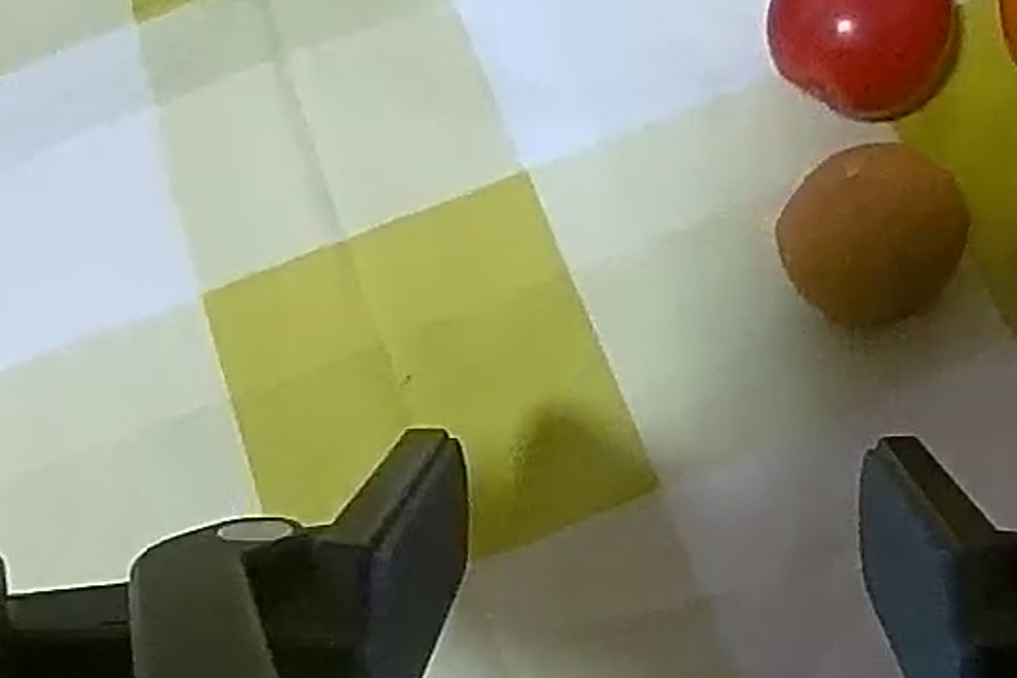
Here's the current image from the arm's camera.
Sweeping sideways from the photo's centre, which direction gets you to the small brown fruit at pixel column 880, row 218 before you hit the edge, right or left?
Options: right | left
right

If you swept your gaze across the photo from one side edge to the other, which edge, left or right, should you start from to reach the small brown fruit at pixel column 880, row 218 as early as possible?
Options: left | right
right

